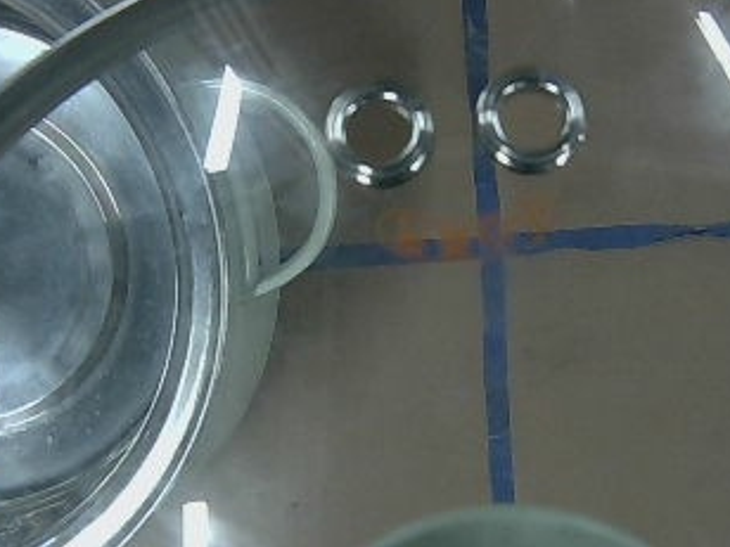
[INFO] camera range to the point at (207, 8) (inches): 7.6
[INFO] farther from lens, the point at (34, 67) or the point at (167, 389): point at (167, 389)
[INFO] Euclidean the point at (53, 55)–the point at (167, 389) (inches): 7.4
[INFO] Euclidean distance the point at (207, 8) to the point at (34, 67) (inches): 1.2
[INFO] farther from camera (the point at (543, 394) vs the point at (53, 55)): point at (543, 394)
[INFO] camera range to the point at (690, 98) (inches): 18.0
[INFO] depth at the point at (24, 389) (inches): 17.5
